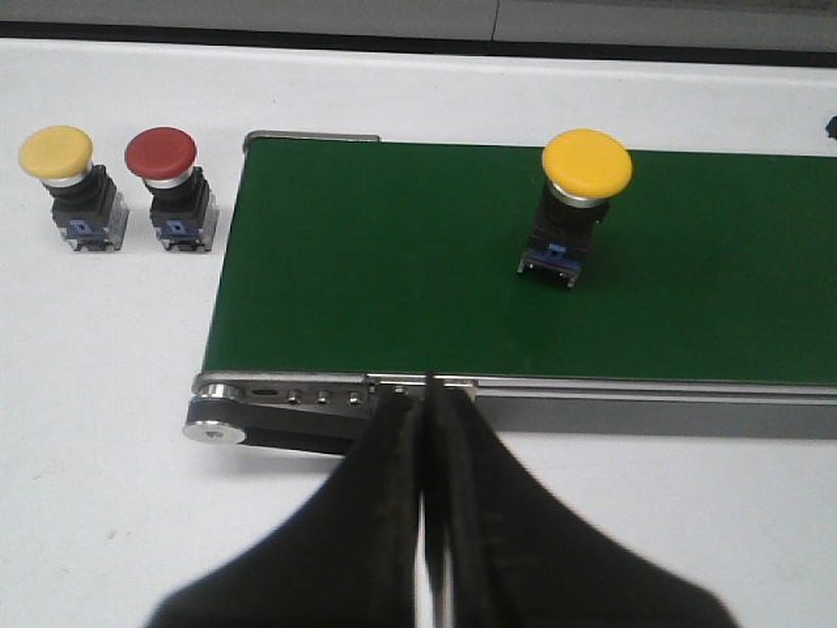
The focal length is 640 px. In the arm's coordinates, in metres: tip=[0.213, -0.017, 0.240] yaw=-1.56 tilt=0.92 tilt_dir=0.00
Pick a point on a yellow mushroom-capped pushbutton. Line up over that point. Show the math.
Yellow mushroom-capped pushbutton: at (576, 200)
Going straight down, the gripper lands at: (391, 614)
Error right in the image ≈ 0.074 m
Error up in the image ≈ 0.154 m
Image right, in the arm's axes = (cos(yaw), sin(yaw)) = (cos(-1.56), sin(-1.56)) = (0.011, -1.000)
Image up, in the arm's axes = (-sin(yaw), cos(yaw)) = (1.000, 0.011)
Move = error right × image right + error up × image up = 0.074 × (0.011, -1.000) + 0.154 × (1.000, 0.011) = (0.155, -0.072) m
Target = tip + move = (0.213, -0.017) + (0.155, -0.072) = (0.368, -0.089) m
Length of the move = √(0.155² + (-0.072)²) = 0.171 m
Lined up before moving (within 0.02 m)? 0.171 ≥ 0.02, so no
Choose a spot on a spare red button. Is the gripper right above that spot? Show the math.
Spare red button: at (171, 182)
Going straight down, the gripper lands at: (391, 614)
Error right in the image ≈ -0.132 m
Error up in the image ≈ 0.207 m
Image right, in the arm's axes = (cos(yaw), sin(yaw)) = (cos(-1.56), sin(-1.56)) = (0.011, -1.000)
Image up, in the arm's axes = (-sin(yaw), cos(yaw)) = (1.000, 0.011)
Move = error right × image right + error up × image up = -0.132 × (0.011, -1.000) + 0.207 × (1.000, 0.011) = (0.206, 0.134) m
Target = tip + move = (0.213, -0.017) + (0.206, 0.134) = (0.419, 0.117) m
Length of the move = √(0.206² + 0.134²) = 0.246 m
Lined up (within 0.02 m)? 0.246 ≥ 0.02, so no
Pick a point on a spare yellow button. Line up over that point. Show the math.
Spare yellow button: at (69, 182)
Going straight down, the gripper lands at: (391, 614)
Error right in the image ≈ -0.188 m
Error up in the image ≈ 0.206 m
Image right, in the arm's axes = (cos(yaw), sin(yaw)) = (cos(-1.56), sin(-1.56)) = (0.011, -1.000)
Image up, in the arm's axes = (-sin(yaw), cos(yaw)) = (1.000, 0.011)
Move = error right × image right + error up × image up = -0.188 × (0.011, -1.000) + 0.206 × (1.000, 0.011) = (0.204, 0.190) m
Target = tip + move = (0.213, -0.017) + (0.204, 0.190) = (0.417, 0.173) m
Length of the move = √(0.204² + 0.190²) = 0.279 m
Lined up before moving (within 0.02 m)? 0.279 ≥ 0.02, so no
